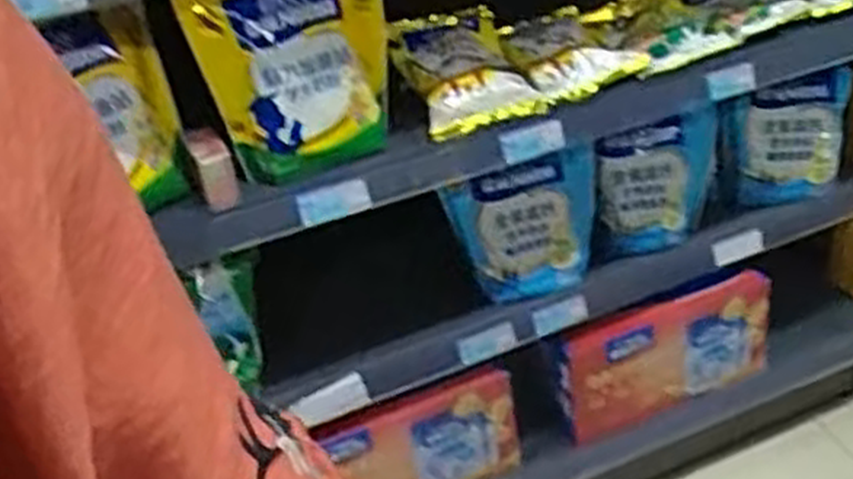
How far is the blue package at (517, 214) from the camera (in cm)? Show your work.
Opposite edges: (442, 208), (595, 157)
Real size ≈ 23.2 cm
Apparent size = √((595 - 442)² + (208 - 157)²) = 161 px
Focal length ≈ 970 px
Distance = focal length · real size / apparent size = 970 · 23.2 / 161 = 139.8 cm
